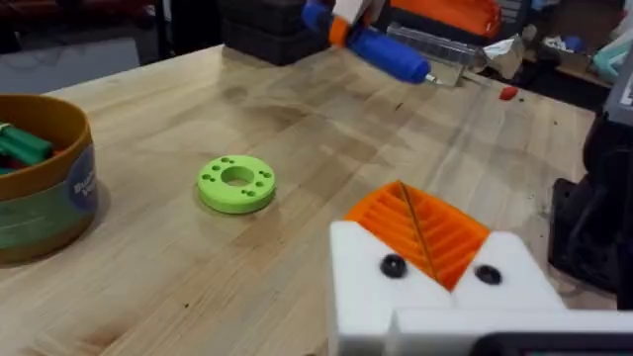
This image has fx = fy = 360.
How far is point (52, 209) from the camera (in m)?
0.294
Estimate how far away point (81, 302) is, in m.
0.293
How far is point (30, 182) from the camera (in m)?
0.267
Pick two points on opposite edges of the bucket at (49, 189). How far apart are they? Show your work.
Actual size ≈ 14.6 cm
Opposite edges: (48, 97), (48, 252)
Size in pixels = 252 - 97 = 155 px
